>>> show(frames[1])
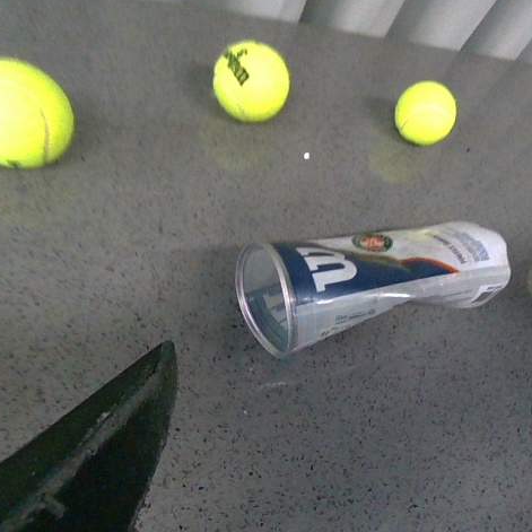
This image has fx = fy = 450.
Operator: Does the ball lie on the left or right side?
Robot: left
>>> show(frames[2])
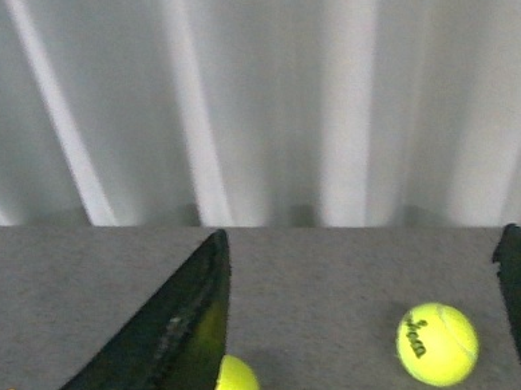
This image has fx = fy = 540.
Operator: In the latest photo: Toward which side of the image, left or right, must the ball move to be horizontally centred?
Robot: left
